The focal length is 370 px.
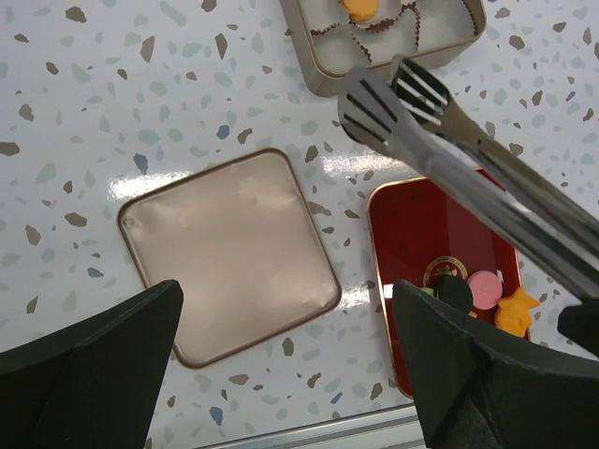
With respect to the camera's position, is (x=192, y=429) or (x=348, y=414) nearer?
(x=192, y=429)

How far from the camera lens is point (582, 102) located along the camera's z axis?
0.446 meters

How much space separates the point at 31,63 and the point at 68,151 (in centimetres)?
9.1

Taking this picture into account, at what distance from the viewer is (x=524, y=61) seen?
17.06 inches

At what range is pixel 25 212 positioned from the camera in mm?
353

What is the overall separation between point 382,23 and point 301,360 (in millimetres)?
368

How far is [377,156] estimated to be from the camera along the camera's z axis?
40.6 cm

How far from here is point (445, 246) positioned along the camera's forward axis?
0.417 meters

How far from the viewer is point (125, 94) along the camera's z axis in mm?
365

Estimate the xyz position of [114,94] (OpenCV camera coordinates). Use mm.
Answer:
(-192, -134, 364)

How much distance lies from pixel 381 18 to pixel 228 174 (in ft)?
0.764

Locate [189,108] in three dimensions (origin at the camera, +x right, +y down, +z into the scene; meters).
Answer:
(-0.120, -0.123, 0.375)

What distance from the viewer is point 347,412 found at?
40.5cm

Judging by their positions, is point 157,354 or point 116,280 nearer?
point 157,354

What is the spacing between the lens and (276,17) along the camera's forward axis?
38.7 cm

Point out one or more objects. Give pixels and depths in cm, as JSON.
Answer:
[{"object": "box", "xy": [314, 66], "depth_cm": 34.8}]

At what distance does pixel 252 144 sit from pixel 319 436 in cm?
32.6

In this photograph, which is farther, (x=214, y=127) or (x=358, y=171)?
(x=358, y=171)
